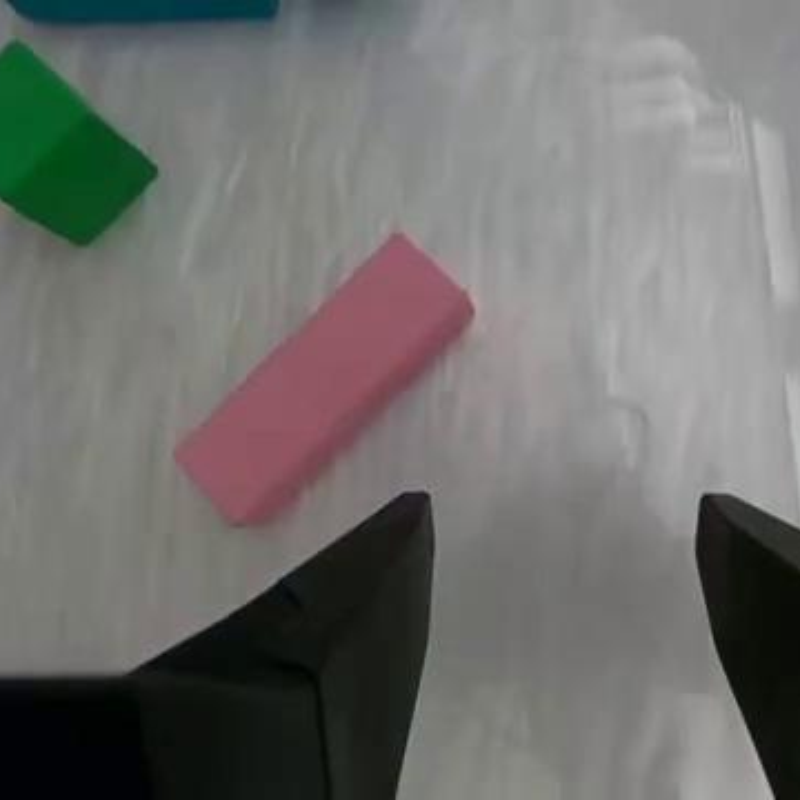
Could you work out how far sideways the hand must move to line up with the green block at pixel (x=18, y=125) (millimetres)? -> left: 118
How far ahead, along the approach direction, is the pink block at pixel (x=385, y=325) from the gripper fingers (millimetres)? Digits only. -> 65
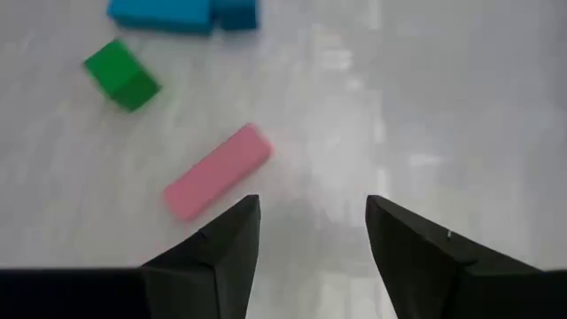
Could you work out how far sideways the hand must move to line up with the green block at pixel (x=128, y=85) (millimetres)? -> left: 109
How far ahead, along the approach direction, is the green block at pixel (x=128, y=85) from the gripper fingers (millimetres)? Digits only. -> 93
